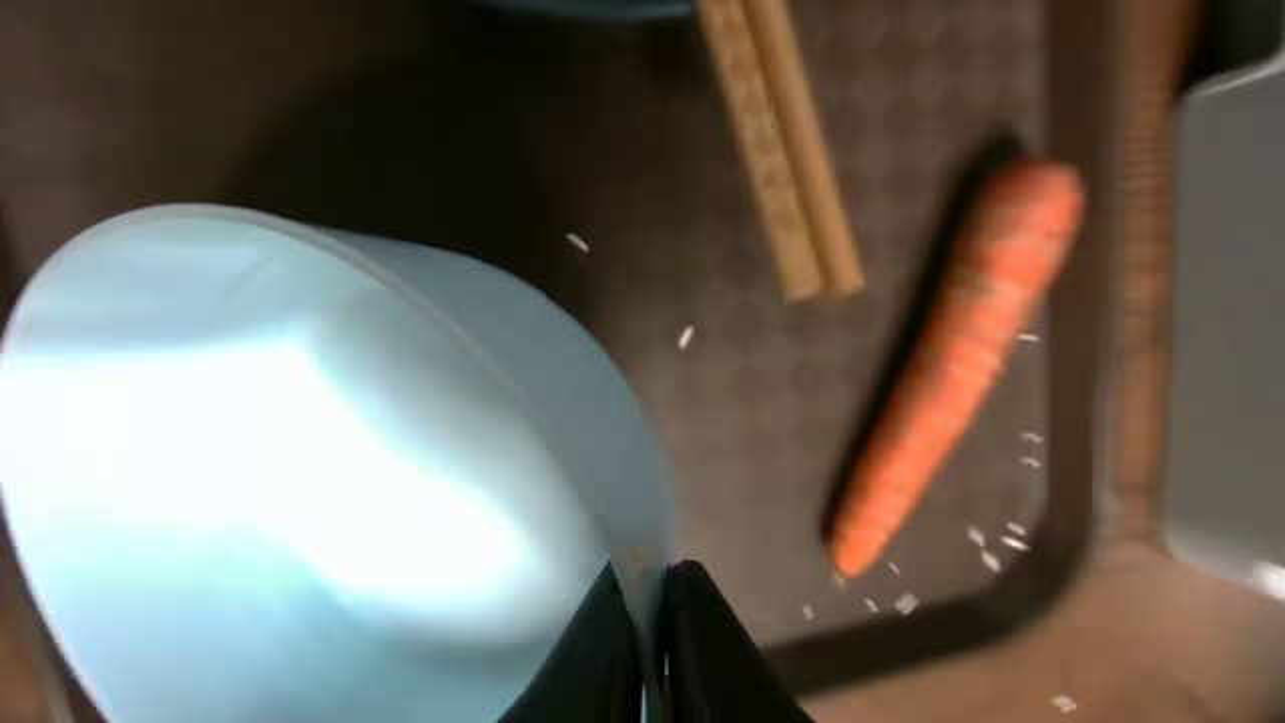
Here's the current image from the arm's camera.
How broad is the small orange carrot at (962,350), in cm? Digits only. 2.2
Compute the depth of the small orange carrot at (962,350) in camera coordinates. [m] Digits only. 0.176
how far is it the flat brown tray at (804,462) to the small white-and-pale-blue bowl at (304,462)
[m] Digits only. 0.134
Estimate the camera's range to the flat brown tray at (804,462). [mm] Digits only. 197
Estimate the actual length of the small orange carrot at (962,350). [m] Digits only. 0.128
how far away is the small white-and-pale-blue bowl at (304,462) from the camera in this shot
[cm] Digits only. 13.7
